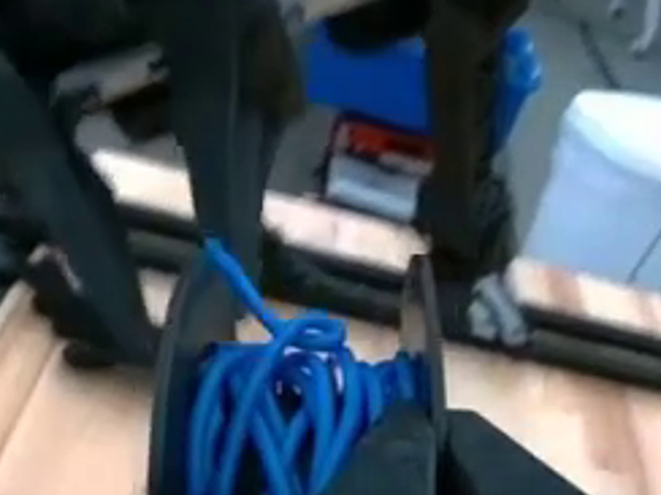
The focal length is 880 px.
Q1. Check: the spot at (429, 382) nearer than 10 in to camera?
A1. yes

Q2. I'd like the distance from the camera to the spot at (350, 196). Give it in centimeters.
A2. 232.5 cm

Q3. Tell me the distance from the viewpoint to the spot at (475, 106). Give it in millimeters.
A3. 603 mm

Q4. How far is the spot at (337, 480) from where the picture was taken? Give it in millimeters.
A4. 81 mm

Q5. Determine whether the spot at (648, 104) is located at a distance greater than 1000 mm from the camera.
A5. yes

